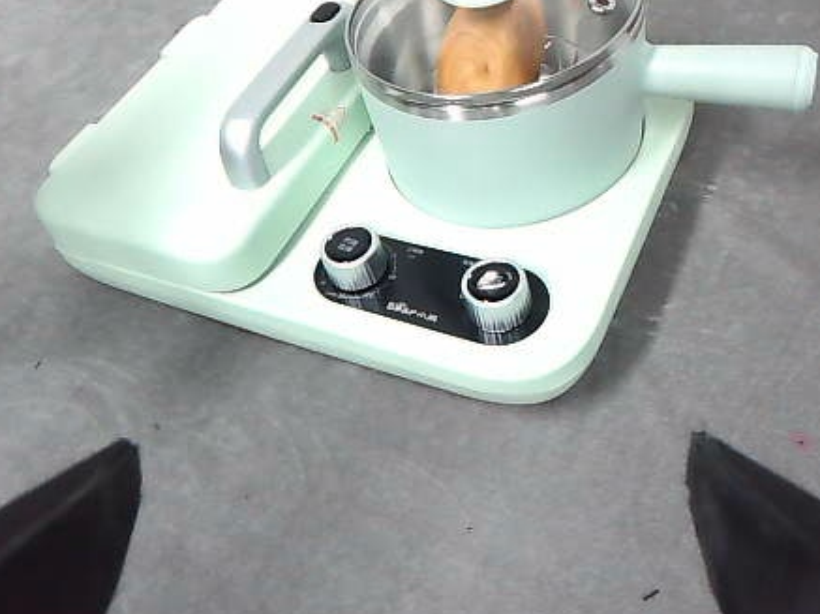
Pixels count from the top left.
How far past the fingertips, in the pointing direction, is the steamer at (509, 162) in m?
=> Approximately 0.309 m.
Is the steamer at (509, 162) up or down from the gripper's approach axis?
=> In the gripper's own frame, the vertical direction toward the steamer at (509, 162) is down.
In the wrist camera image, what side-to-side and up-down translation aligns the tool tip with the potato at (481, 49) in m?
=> Slide 0.035 m to the right and 0.016 m up.
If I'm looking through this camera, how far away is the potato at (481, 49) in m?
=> Around 0.439 m.
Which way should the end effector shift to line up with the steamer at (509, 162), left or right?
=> Right.
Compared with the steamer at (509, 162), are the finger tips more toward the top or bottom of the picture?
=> The finger tips are nearer the bottom of the picture than the steamer at (509, 162).
